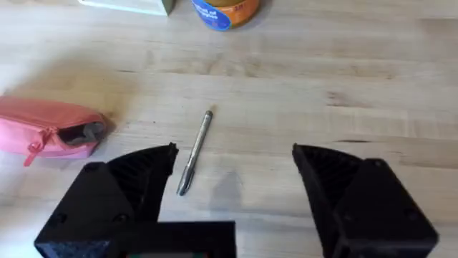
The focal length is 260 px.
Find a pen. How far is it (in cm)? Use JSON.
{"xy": [195, 152], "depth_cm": 41.2}
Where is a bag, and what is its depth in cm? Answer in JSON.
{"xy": [43, 132], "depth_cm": 35.3}
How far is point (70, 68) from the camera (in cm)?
47.7
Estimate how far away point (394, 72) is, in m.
0.446
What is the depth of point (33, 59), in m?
0.486
